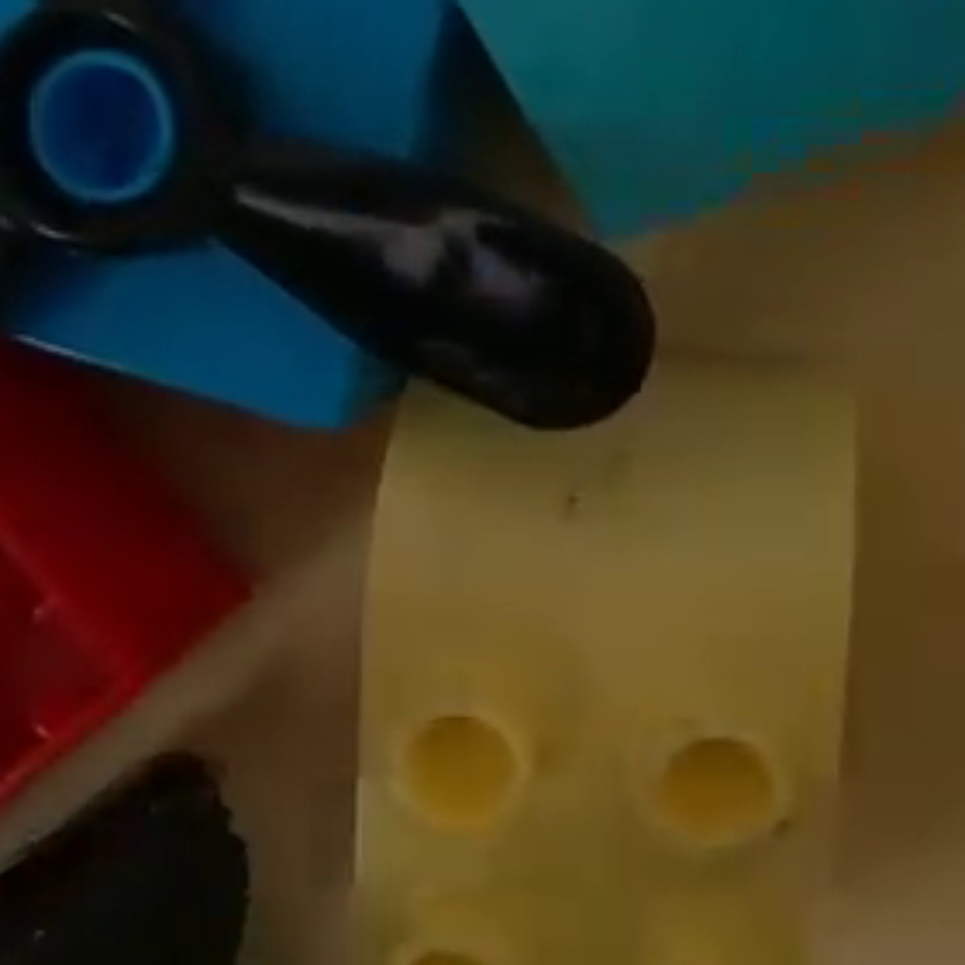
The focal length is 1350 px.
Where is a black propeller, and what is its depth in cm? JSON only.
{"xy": [115, 146], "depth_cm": 7.9}
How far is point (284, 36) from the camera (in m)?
0.084
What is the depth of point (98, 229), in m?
0.079
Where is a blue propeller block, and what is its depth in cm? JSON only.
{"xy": [322, 8], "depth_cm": 8.3}
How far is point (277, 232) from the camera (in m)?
0.078
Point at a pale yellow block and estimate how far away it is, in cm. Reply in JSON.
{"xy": [608, 611], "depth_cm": 8.6}
